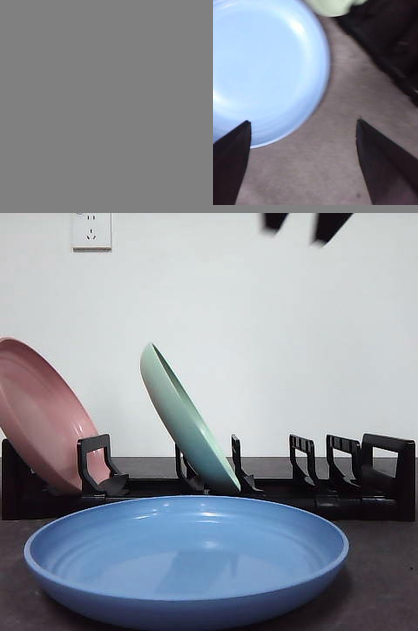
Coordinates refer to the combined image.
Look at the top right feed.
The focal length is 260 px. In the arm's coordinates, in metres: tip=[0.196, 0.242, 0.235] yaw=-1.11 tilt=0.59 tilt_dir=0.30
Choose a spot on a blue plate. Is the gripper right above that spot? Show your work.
Blue plate: at (242, 59)
Spot straight below the gripper: (285, 124)
Gap right in the image ≈ -0.056 m
Gap up in the image ≈ 0.080 m
Image right, in the arm's axes = (cos(yaw), sin(yaw)) = (cos(-1.11), sin(-1.11)) = (0.445, -0.896)
Image up, in the arm's axes = (-sin(yaw), cos(yaw)) = (0.896, 0.445)
Move = gap right × image right + gap up × image up = -0.056 × (0.445, -0.896) + 0.080 × (0.896, 0.445) = (0.047, 0.086) m
New position = tip + move = (0.196, 0.242) + (0.047, 0.086) = (0.243, 0.328) m
Distance to move = √(0.047² + 0.086²) = 0.098 m
Lined up (within 0.02 m)? 0.098 ≥ 0.02, so no
